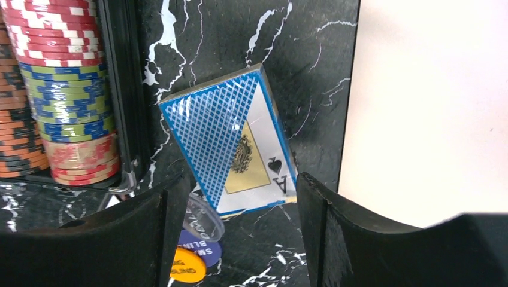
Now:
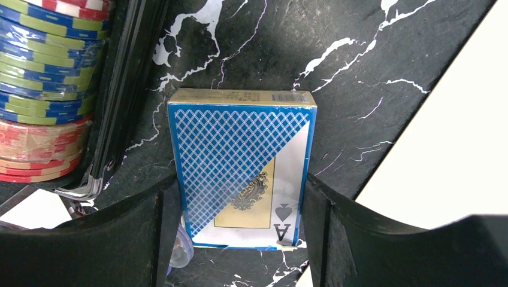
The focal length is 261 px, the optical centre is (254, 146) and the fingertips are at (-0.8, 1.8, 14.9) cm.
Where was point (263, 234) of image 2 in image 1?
[268, 190]
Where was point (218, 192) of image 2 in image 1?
[218, 162]
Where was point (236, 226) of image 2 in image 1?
[244, 188]
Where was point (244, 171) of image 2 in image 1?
[229, 139]
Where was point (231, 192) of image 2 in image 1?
[227, 159]
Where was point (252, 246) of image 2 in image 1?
[264, 204]
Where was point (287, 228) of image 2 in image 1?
[285, 180]
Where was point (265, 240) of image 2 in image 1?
[272, 195]
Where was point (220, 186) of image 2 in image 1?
[218, 157]
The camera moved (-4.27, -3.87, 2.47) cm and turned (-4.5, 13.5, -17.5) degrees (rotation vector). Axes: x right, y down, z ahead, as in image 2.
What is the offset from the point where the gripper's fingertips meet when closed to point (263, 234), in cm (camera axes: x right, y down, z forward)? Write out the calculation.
In image 1: (268, 190)
Lens distortion: small
Without the rotation = (268, 190) rotated by (4.5, -13.5, 17.5) degrees = (196, 163)
Disparity in y = 163 − 234 = -71 px
Pixels from centre = 163 − 146 = 17 px
Depth = (focal length × move down − pixels from centre × move ahead) ÷ disparity = (261 × (-3.87) − 17 × 2.47) ÷ (-71) = (-1010.07 − 41.99) ÷ (-71) = -1052.06 ÷ (-71) = 14.8 cm
Right of the camera = (x − centre x) × depth ÷ focal length = (263 − 254) × 14.8 ÷ 261 = 0.5 cm
Down from the camera = (y − centre y) × depth ÷ focal length = (234 − 146) × 14.8 ÷ 261 = 5.0 cm
From the fingertips = (right, down, depth) − fingertips = (0.5, 5.0, 14.8) − (-0.8, 1.8, 14.9) = (1.3, 3.2, -0.1) cm
Would the fingertips close on that exact spot? no
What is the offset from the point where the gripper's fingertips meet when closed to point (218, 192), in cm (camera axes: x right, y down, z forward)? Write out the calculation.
In image 1: (218, 162)
Lens distortion: small
Without the rotation = (218, 162) rotated by (4.5, -13.5, 17.5) degrees = (153, 120)
Disparity in y = 120 − 192 = -72 px
Pixels from centre = 120 − 146 = -26 px
Depth = (focal length × move down − pixels from centre × move ahead) ÷ disparity = (261 × (-3.87) − (-26) × 2.47) ÷ (-72) = (-1010.07 − (-64.22)) ÷ (-72) = -945.85 ÷ (-72) = 13.1 cm
Right of the camera = (x − centre x) × depth ÷ focal length = (218 − 254) × 13.1 ÷ 261 = -1.8 cm
Down from the camera = (y − centre y) × depth ÷ focal length = (192 − 146) × 13.1 ÷ 261 = 2.3 cm
From the fingertips = (right, down, depth) − fingertips = (-1.8, 2.3, 13.1) − (-0.8, 1.8, 14.9) = (-1.0, 0.5, -1.8) cm
Would the fingertips close on that exact spot? maybe
